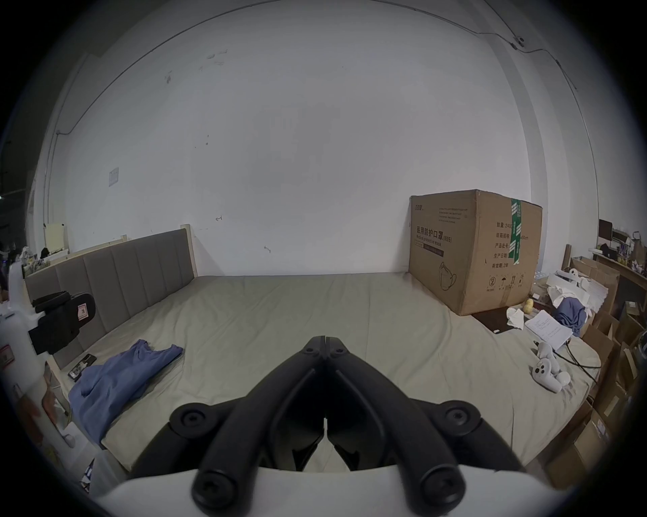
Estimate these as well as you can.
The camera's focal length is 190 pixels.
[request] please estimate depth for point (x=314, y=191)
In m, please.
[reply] Around 1.10 m.
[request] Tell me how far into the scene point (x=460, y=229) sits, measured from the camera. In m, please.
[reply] Roughly 0.63 m.
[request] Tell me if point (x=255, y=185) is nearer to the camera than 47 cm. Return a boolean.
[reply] False
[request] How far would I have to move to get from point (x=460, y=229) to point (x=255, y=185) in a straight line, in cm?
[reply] Roughly 112 cm in a straight line.
